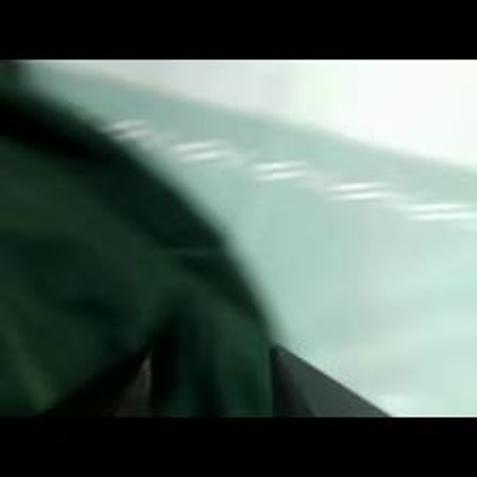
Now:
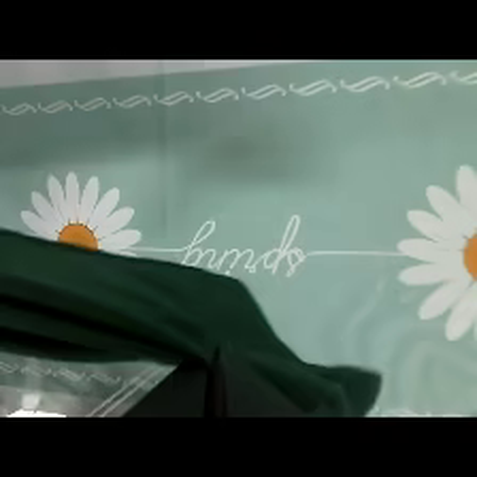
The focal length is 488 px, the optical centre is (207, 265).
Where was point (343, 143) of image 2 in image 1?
out of view
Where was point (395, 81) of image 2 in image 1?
out of view
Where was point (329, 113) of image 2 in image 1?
out of view
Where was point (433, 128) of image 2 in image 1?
out of view
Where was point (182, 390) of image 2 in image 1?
on the gripper
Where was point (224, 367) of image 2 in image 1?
on the gripper
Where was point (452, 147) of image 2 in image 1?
out of view
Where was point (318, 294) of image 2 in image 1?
out of view
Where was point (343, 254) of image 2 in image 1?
out of view
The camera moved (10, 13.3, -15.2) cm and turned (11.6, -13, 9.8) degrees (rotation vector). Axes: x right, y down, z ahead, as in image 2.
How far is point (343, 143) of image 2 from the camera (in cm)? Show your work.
Match in image 1: out of view, so can't triangulate
Depth ≈ 34.6 cm
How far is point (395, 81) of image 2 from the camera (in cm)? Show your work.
Match in image 1: out of view, so can't triangulate
Depth ≈ 33.1 cm
